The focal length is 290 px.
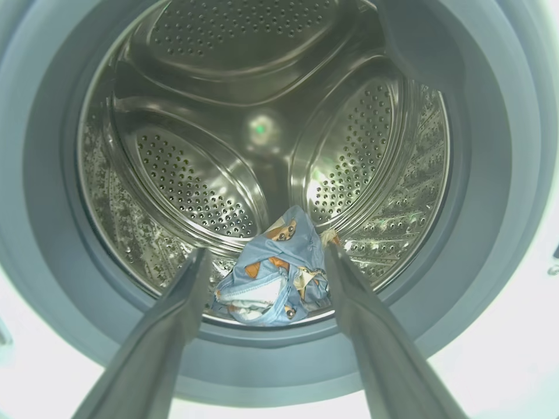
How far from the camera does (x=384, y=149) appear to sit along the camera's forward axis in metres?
0.485

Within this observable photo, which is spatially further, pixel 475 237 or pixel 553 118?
pixel 475 237

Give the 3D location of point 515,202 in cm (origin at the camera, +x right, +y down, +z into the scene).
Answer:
(14.3, -0.4, 17.2)

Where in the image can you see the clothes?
[276, 279]

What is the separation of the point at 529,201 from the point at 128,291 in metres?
0.301

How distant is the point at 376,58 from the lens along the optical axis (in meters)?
0.392

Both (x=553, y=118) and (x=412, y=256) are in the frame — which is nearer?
(x=553, y=118)

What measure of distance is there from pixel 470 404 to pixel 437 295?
0.386 feet

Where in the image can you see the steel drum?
(194, 175)

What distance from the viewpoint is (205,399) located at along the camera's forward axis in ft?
0.765

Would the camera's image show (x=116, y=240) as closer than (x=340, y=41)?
Yes

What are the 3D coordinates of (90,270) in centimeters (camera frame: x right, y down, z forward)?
(-13.7, 4.4, 20.3)

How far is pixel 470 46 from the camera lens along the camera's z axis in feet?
0.438

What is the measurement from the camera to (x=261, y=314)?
0.311 meters

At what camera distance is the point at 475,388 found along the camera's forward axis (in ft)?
0.817

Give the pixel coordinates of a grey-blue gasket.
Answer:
[20,233]

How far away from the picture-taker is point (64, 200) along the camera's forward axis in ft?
0.594

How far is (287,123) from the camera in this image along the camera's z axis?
427 mm

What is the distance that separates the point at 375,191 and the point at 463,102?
1.168ft

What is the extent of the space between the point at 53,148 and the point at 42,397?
193mm
